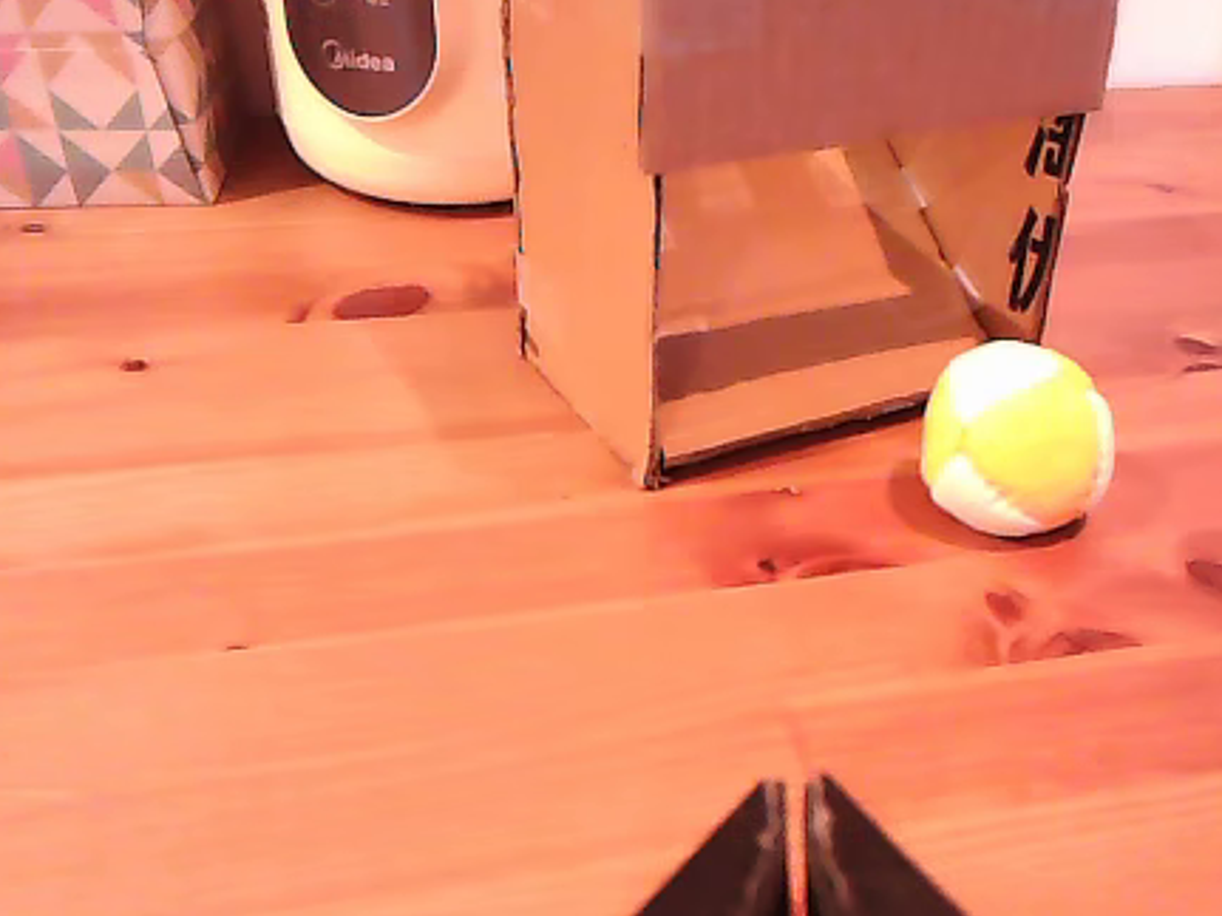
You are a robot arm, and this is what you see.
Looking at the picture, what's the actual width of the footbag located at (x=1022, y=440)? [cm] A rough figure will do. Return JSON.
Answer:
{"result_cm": 6}
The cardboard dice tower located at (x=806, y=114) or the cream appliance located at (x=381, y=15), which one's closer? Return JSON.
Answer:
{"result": "cardboard dice tower"}
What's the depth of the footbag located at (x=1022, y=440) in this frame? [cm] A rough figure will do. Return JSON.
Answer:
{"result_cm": 37}
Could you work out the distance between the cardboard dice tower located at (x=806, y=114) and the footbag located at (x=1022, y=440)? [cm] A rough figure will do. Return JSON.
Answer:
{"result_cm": 11}
